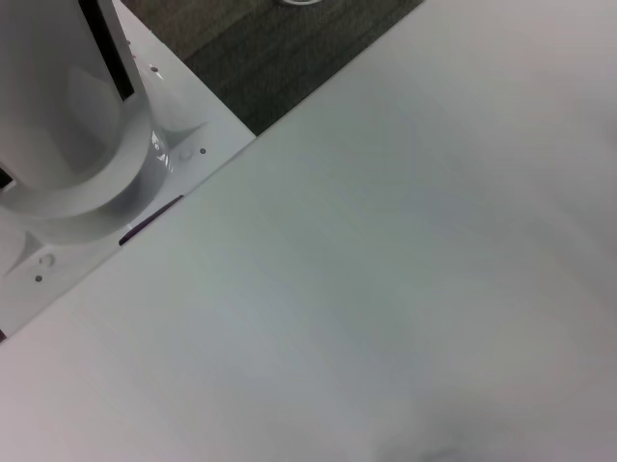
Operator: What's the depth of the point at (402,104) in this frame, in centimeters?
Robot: 24.8 cm or so.
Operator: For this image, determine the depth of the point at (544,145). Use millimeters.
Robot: The depth is 247 mm.
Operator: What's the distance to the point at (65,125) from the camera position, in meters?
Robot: Around 0.554 m.
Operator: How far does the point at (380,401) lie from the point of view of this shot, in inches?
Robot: About 8.3 in from the camera.
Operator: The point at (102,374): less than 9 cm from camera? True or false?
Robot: False.
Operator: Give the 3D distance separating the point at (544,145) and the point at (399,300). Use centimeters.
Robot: That's roughly 9.3 cm.
